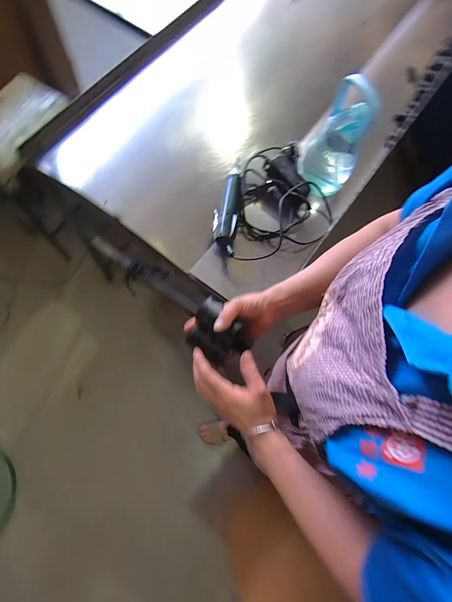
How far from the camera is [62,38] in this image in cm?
119.5

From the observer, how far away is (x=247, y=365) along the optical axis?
39.0cm

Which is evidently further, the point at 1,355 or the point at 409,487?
the point at 1,355

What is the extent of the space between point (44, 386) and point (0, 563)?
2.550ft

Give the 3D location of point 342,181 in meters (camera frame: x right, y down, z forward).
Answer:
(0.278, -0.281, 0.752)

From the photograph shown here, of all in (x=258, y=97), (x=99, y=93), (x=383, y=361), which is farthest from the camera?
(x=258, y=97)

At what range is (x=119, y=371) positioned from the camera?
5.447 ft

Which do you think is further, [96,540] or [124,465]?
[124,465]

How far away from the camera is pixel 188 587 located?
44.82 inches

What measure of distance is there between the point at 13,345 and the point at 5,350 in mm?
46

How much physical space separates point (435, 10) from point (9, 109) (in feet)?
5.641

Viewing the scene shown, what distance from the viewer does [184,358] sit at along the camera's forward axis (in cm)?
135.8

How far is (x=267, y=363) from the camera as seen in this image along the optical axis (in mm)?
1221

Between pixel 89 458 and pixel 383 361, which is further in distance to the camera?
pixel 89 458

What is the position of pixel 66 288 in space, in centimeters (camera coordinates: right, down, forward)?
(-86.2, -5.1, 143.3)

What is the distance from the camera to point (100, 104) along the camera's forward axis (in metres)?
0.838

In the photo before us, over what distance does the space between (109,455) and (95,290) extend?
37.93 inches

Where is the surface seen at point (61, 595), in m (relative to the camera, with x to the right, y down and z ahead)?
(-0.712, 1.283, 1.020)

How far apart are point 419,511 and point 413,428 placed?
4.6 cm

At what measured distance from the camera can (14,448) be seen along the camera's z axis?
127.9 cm

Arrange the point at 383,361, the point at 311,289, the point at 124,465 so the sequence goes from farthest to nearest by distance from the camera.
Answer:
the point at 124,465 > the point at 311,289 > the point at 383,361

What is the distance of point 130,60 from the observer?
861mm

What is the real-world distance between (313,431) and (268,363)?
0.952 meters
